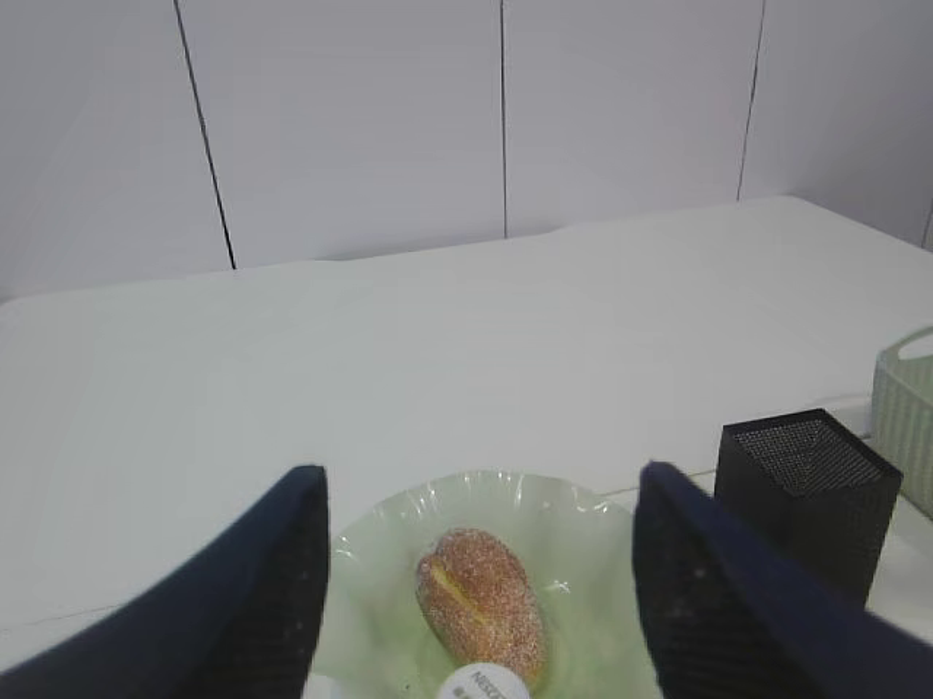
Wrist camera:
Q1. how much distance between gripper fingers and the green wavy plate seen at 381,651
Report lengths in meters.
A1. 0.361

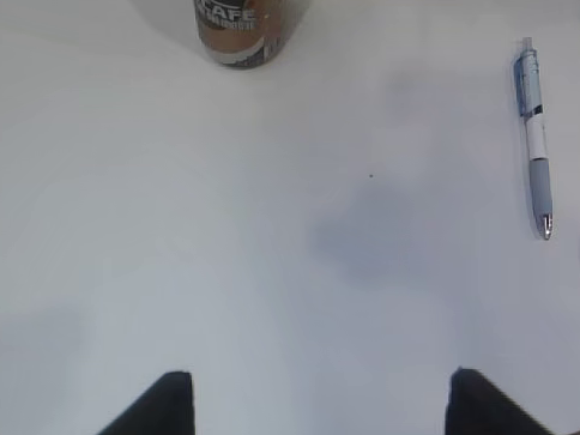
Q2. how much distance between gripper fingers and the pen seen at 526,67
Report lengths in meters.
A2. 0.370

